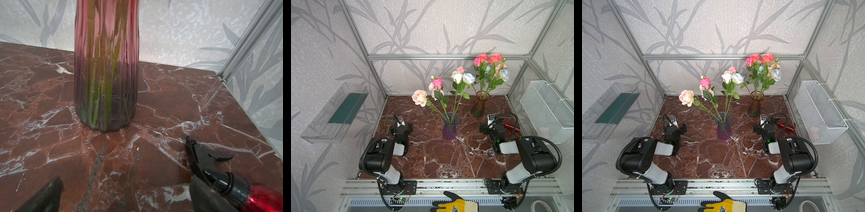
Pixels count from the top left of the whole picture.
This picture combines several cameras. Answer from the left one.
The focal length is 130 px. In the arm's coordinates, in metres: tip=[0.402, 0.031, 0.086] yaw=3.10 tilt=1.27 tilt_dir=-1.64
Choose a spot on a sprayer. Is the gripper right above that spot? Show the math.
Sprayer: pixel (271, 201)
Spot straight below the gripper: (116, 207)
Offset right in the picture ≈ 0.163 m
Offset up in the picture ≈ 0.000 m
Picture right, in the arm's axes = (cos(yaw), sin(yaw)) = (cos(3.10), sin(3.10)) = (-0.999, 0.042)
Picture up, in the arm's axes = (-sin(yaw), cos(yaw)) = (-0.042, -0.999)
Move = offset right × picture right + offset up × picture up = 0.163 × (-0.999, 0.042) + 0.000 × (-0.042, -0.999) = (-0.163, 0.007) m
New position = tip + move = (0.402, 0.031) + (-0.163, 0.007) = (0.239, 0.038) m
Length of the move = √((-0.163)² + 0.007²) = 0.163 m
Lined up (within 0.02 m)? 0.163 ≥ 0.02, so no
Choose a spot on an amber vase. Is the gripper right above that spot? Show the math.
Amber vase: pixel (106, 64)
Spot straight below the gripper: (116, 207)
Offset right in the picture ≈ -0.021 m
Offset up in the picture ≈ 0.104 m
Picture right, in the arm's axes = (cos(yaw), sin(yaw)) = (cos(3.10), sin(3.10)) = (-0.999, 0.042)
Picture up, in the arm's axes = (-sin(yaw), cos(yaw)) = (-0.042, -0.999)
Move = offset right × picture right + offset up × picture up = -0.021 × (-0.999, 0.042) + 0.104 × (-0.042, -0.999) = (0.017, -0.105) m
New position = tip + move = (0.402, 0.031) + (0.017, -0.105) = (0.419, -0.074) m
Length of the move = √(0.017² + (-0.105)²) = 0.106 m
Lined up (within 0.02 m)? 0.106 ≥ 0.02, so no
